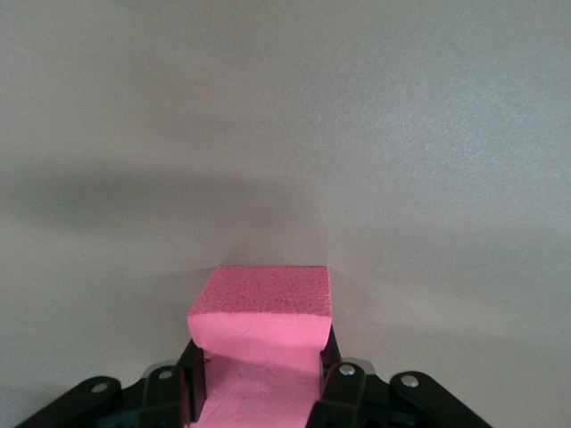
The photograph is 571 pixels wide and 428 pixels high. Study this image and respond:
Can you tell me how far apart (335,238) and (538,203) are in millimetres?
106

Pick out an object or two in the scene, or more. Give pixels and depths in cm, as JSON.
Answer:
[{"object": "pinkish-red block", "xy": [260, 312], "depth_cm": 12.3}]

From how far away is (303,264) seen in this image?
185 mm

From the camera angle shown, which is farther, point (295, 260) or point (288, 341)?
point (295, 260)

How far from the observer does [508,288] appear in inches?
7.19

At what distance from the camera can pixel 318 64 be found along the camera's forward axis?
17.1cm

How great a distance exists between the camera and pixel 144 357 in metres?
0.195

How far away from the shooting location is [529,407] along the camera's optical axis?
0.190m

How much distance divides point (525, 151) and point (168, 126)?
183mm

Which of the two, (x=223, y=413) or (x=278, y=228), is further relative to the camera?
(x=278, y=228)

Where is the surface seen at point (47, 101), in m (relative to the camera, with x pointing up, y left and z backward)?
(0.059, 0.124, -0.177)

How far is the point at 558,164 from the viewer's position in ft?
0.570

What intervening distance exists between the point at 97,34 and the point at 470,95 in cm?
19.0

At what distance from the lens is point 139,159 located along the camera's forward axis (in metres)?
0.180

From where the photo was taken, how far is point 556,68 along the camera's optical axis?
0.168m

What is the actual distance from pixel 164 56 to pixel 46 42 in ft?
0.199

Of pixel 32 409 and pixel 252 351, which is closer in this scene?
pixel 252 351

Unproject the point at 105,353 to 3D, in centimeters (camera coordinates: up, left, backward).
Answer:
(-7.9, 10.4, -19.5)
